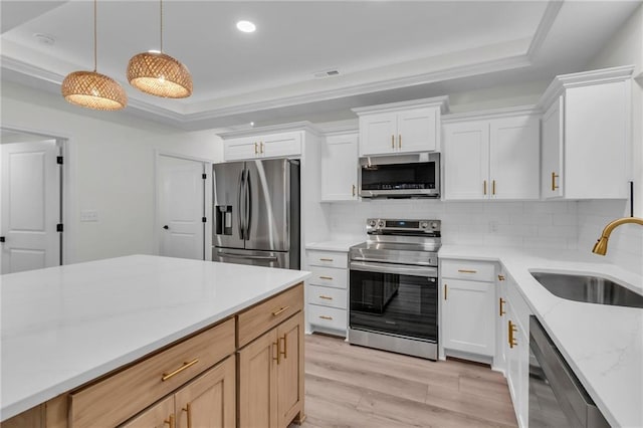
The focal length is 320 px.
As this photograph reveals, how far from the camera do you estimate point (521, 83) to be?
3012mm

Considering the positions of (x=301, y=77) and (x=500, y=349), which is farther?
(x=301, y=77)

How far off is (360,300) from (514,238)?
156 centimetres

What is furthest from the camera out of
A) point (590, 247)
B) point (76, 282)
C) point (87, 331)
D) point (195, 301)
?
point (590, 247)

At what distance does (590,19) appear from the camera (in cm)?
201

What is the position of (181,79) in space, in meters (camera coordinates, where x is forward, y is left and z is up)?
(1.58, 0.69, 0.66)

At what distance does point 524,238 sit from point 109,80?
3407mm

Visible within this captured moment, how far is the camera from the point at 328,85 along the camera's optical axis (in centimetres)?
354

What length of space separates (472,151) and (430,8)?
124 cm

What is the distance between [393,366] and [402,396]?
43 cm

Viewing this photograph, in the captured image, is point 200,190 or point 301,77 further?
point 200,190

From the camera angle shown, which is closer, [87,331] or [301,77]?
[87,331]

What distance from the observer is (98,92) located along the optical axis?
1.68 metres

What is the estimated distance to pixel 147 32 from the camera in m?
2.74

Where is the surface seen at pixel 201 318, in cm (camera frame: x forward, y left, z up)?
(112, 42, -36)

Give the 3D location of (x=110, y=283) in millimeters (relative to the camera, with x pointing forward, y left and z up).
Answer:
(1548, 1014, -335)

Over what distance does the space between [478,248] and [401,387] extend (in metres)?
1.44

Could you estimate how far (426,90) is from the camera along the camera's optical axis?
10.4 ft

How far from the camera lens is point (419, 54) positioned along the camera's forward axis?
3041 mm

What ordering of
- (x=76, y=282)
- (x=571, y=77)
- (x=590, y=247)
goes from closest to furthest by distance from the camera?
(x=76, y=282) → (x=571, y=77) → (x=590, y=247)

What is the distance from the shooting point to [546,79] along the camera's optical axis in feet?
9.59

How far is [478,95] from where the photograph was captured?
318cm

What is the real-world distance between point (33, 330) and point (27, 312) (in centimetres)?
21
